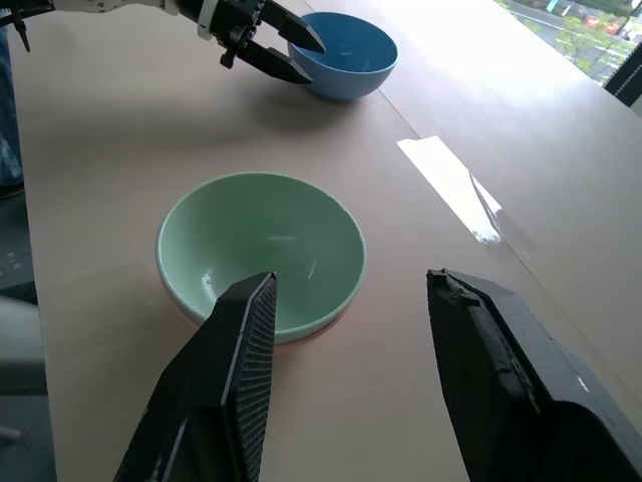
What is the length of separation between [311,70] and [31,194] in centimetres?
28.9

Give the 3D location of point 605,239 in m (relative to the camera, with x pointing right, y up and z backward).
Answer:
(0.310, 0.002, -0.418)

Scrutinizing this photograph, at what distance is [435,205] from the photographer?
397mm

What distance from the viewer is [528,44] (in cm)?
67.0

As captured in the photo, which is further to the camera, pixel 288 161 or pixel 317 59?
pixel 317 59

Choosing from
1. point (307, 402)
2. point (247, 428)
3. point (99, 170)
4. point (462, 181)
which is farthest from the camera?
point (462, 181)

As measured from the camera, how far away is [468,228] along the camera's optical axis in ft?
1.270

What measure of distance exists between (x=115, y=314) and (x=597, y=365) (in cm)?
38.0

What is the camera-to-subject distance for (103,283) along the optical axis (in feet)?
0.934

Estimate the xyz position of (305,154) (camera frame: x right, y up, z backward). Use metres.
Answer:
(-0.009, 0.088, -0.403)

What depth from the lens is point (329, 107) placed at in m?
0.456

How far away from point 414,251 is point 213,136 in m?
0.225

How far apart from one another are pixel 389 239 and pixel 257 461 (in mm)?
299

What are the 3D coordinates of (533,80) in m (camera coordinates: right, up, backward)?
(0.333, 0.244, -0.597)

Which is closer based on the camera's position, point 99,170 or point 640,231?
point 99,170

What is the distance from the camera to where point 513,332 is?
66 millimetres

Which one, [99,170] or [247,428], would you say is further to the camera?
[99,170]

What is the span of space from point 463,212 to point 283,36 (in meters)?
0.258

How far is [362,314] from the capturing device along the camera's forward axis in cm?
31.0

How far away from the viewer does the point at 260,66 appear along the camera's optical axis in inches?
15.63

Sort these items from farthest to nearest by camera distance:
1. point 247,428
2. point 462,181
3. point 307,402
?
1. point 462,181
2. point 307,402
3. point 247,428

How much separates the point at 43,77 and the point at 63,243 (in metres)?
0.212

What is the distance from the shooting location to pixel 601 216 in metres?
0.439
